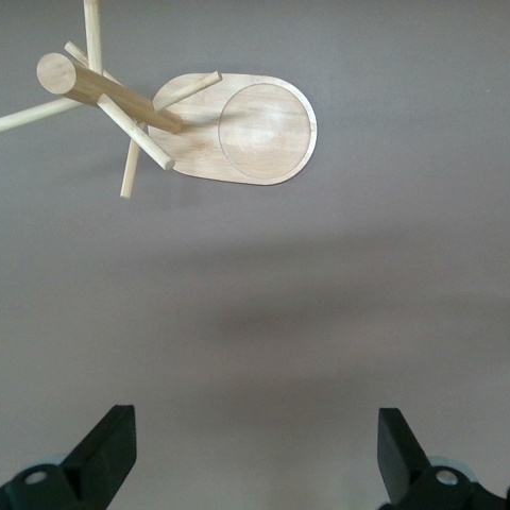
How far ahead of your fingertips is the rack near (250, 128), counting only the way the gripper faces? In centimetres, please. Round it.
39cm
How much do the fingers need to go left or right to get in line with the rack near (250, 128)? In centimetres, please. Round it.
Left: 4cm
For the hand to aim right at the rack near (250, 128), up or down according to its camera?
Up
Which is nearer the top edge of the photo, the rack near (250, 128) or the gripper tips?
The rack near (250, 128)
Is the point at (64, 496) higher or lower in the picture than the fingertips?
Lower
